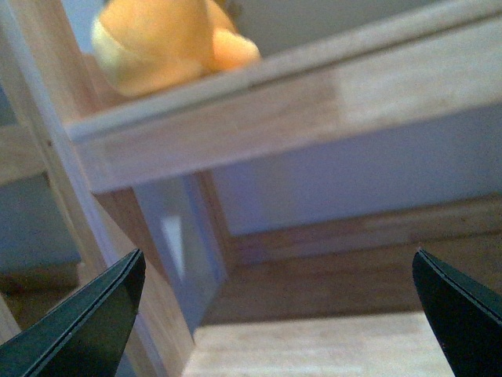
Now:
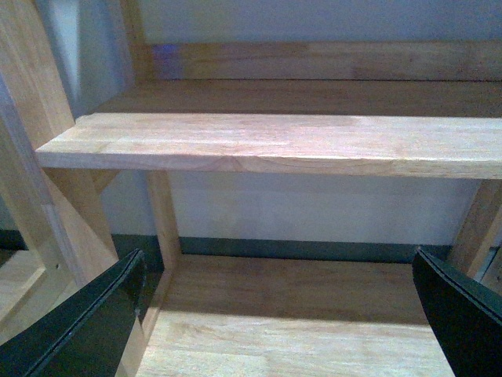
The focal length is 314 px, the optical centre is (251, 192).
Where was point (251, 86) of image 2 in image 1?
[322, 270]
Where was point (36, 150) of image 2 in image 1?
out of view
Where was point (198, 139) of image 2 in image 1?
[290, 366]
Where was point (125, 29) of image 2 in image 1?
[217, 240]
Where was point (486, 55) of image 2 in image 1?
out of view
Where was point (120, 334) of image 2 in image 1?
on the gripper
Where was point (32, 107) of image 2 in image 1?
[171, 358]
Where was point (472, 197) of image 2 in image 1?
out of view
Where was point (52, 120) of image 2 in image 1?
[183, 358]
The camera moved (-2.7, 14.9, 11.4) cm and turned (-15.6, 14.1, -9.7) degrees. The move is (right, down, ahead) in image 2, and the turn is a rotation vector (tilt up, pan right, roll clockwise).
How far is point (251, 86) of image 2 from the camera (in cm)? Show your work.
Match in image 1: (322, 270)
Lens distortion: small
With the camera's turn undone = (322, 270) rotated by (15.6, -14.1, 9.7) degrees = (236, 186)
Disparity in y = 186 - 86 = 100 px
Pixels from centre = 186 - 192 = -6 px
Depth = (focal length · move down - pixels from centre · move ahead) / disparity = (314 · 14.9 - (-6) · 11.4) / 100 = (4678.6 - (-68.4)) / 100 = 4747 / 100 = 47.5 cm
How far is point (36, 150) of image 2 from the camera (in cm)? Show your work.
Match in image 1: out of view, so can't triangulate
Depth ≈ 27.8 cm
